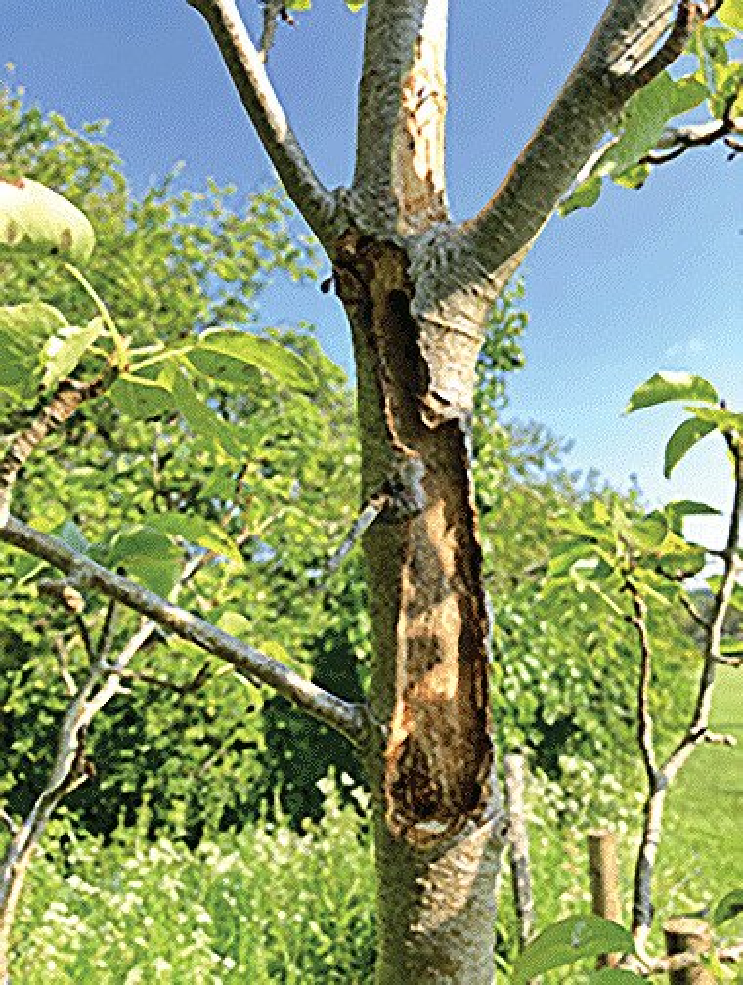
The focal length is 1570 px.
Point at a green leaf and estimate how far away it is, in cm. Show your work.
Location: (259, 356)
Edge pixels: (202, 335), (313, 376)
Size in pixels = √((313 − 202)² + (376 − 335)²) = 118 px
True size ≈ 7.0 cm
Distance = focal length × true size ÷ size in pixels = 1570 × 7.0 ÷ 118 = 93.1 cm
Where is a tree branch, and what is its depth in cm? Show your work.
Location: (644, 683)
Edge pixels: (628, 579), (650, 788)
Size in pixels = √((650 − 628)² + (788 − 579)²) = 210 px
True size ≈ 16.1 cm
Distance = focal length × true size ÷ size in pixels = 1570 × 16.1 ÷ 210 = 120.4 cm
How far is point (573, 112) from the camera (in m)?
0.81
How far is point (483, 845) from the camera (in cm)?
82.9
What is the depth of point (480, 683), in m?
0.83
